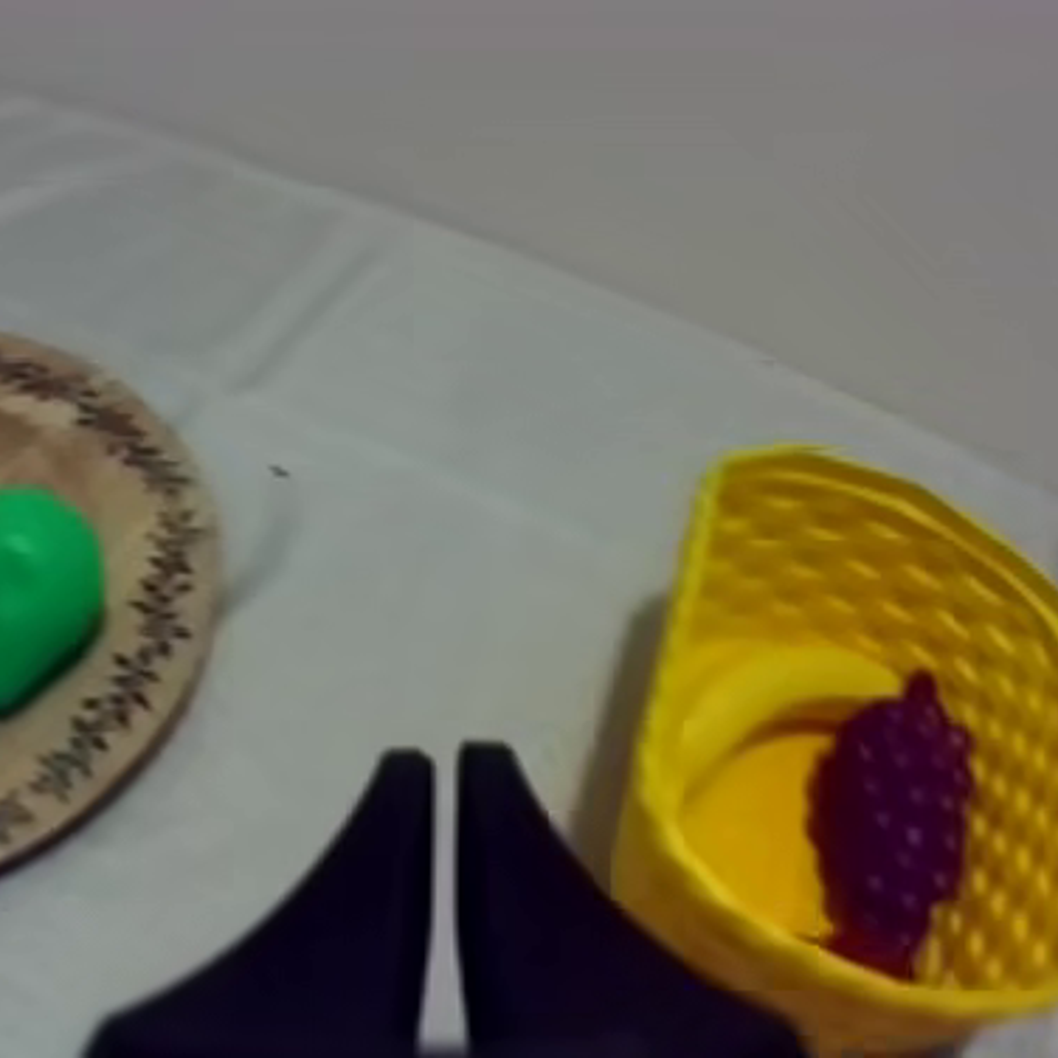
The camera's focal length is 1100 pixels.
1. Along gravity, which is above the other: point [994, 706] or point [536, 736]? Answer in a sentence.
Point [994, 706] is higher.
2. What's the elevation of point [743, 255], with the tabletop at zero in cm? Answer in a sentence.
Its height is 5.1 cm.
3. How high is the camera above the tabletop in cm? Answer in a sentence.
It's 35.5 cm up.
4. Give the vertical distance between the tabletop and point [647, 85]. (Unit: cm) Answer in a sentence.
Its height is 12.5 cm.
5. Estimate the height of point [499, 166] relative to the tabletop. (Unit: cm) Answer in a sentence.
It's 4.7 cm up.
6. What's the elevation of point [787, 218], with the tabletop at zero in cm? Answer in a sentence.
Its height is 8.3 cm.
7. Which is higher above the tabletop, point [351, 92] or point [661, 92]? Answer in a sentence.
It's point [661, 92].
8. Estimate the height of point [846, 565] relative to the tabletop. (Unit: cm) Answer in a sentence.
Its height is 5.7 cm.
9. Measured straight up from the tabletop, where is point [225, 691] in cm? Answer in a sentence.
Its height is 0.0 cm.
